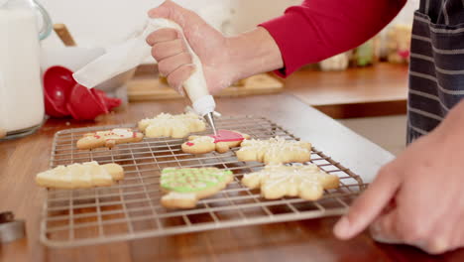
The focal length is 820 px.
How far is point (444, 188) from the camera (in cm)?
66.0
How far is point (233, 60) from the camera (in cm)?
101.8
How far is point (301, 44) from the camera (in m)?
1.04
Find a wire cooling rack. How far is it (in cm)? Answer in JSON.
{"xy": [144, 191], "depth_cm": 76.3}
